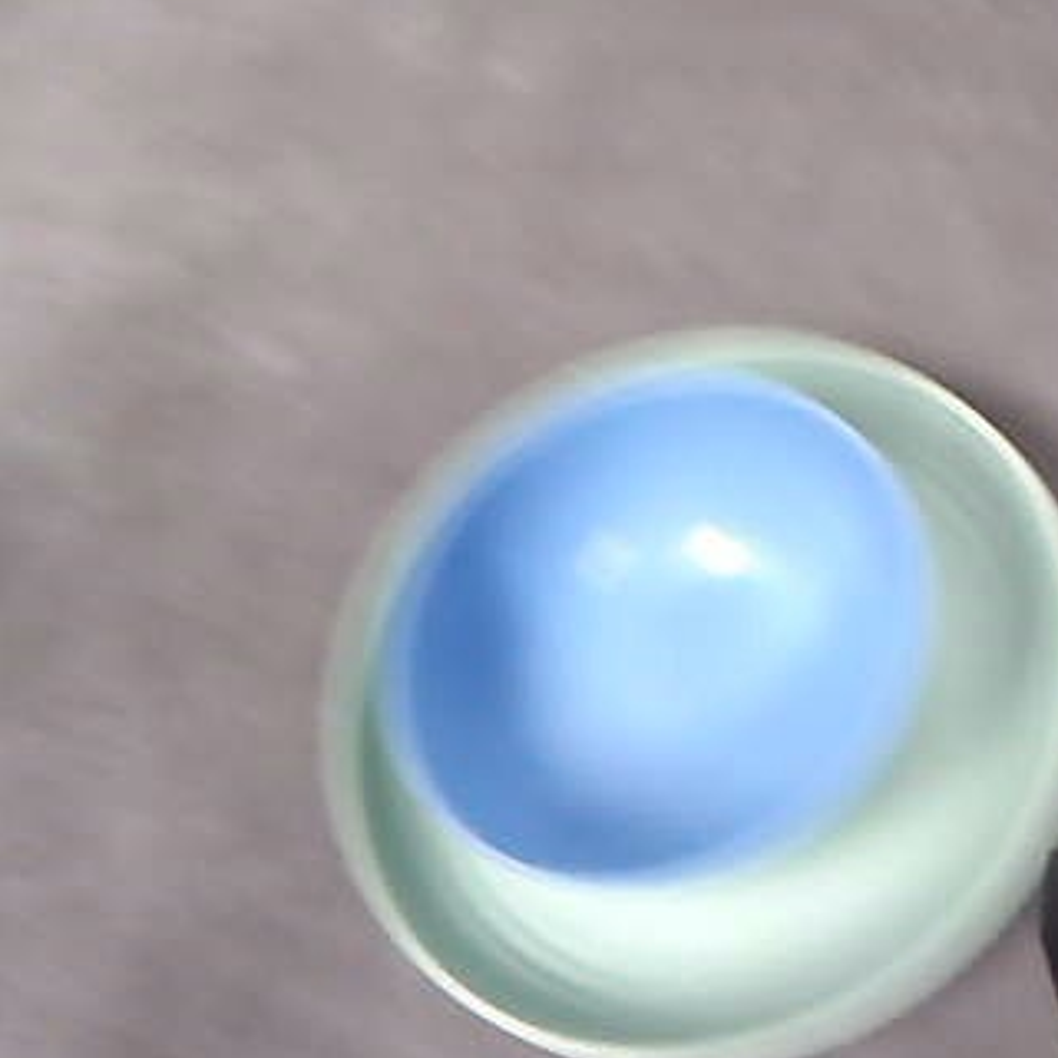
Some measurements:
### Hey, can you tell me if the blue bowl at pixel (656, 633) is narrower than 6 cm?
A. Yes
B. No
B.

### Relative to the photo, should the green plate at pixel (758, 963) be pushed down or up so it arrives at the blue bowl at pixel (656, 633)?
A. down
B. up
B.

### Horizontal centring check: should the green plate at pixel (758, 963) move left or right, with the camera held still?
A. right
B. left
B.

